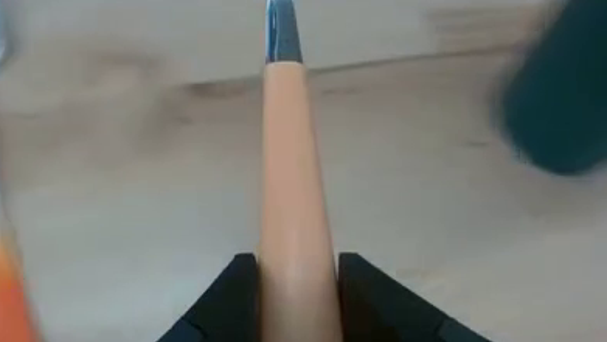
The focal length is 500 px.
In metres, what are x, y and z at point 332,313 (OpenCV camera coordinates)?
(0.005, 0.028, 0.098)

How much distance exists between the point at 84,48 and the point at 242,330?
0.174 m

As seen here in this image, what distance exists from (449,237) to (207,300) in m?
0.136

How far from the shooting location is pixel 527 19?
9.91 inches

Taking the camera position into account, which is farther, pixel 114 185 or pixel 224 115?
pixel 224 115

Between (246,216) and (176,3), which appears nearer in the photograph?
(246,216)

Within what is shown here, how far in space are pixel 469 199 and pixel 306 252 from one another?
0.119 m

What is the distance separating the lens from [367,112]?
0.701 ft

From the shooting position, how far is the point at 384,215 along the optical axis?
0.195 meters

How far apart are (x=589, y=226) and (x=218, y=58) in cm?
16.4

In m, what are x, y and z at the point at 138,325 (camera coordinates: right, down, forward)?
(-0.055, 0.052, 0.162)

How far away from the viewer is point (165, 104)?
200 millimetres

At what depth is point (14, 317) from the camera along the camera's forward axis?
0.511 feet

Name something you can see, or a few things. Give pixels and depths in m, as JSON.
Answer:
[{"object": "fork", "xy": [278, 92], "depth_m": 0.129}]

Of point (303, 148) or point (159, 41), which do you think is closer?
point (303, 148)

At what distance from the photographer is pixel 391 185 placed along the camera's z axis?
0.661 feet

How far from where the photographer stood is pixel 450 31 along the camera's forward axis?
0.790 feet

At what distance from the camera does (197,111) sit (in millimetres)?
201
